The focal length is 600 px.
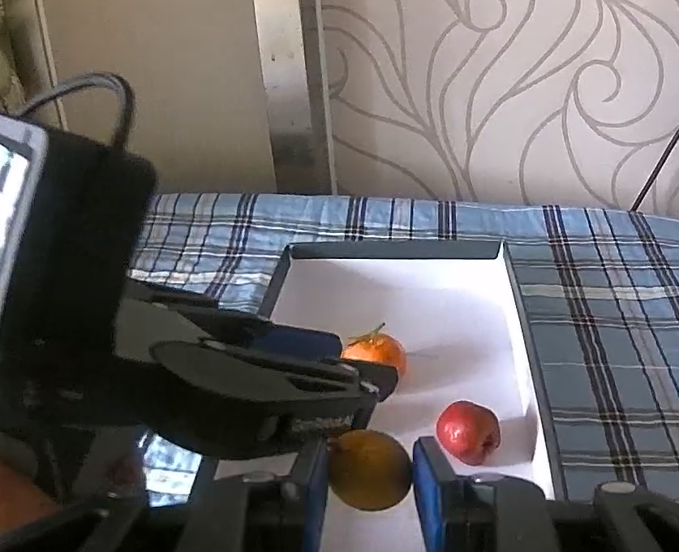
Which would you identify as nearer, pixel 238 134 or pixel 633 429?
pixel 633 429

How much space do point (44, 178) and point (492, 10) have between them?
0.584 meters

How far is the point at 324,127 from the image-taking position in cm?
68.8

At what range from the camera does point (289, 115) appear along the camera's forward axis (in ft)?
2.117

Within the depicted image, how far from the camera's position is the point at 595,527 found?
0.264 feet

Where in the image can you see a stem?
[373, 333]

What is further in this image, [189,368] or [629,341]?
[629,341]

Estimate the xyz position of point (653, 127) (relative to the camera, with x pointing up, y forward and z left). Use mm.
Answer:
(177, 621, -363)

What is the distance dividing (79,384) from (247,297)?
33.7 centimetres

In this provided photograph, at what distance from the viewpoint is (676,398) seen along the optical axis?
344mm

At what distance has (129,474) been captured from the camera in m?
0.195

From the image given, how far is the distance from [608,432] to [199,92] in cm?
55.3

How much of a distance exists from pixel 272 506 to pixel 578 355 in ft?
1.138

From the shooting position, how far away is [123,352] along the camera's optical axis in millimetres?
163

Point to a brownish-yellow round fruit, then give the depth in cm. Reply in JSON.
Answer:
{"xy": [367, 479], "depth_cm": 13.1}

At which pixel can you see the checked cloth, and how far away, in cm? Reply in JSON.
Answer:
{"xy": [639, 324], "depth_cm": 41.2}

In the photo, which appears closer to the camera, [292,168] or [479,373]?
[479,373]

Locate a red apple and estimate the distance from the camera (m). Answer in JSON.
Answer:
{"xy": [466, 431], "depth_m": 0.301}

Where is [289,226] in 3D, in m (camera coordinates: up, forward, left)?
(0.047, 0.566, 0.047)

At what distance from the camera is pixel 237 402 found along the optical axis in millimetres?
164

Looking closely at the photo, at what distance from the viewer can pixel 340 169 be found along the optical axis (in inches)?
28.94
